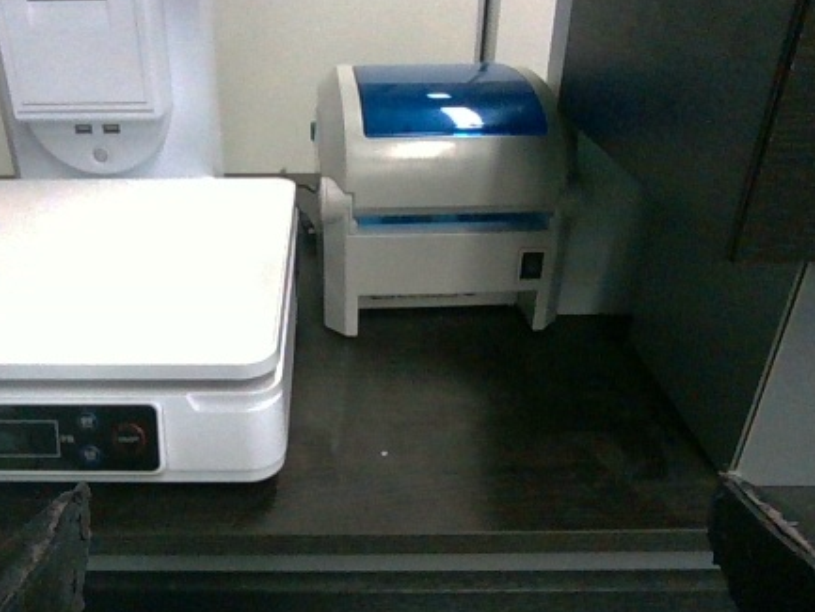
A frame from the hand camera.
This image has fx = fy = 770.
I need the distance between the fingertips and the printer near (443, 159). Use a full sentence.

Measured at the fingertips, my distance to the printer near (443, 159) is 42.6 centimetres.

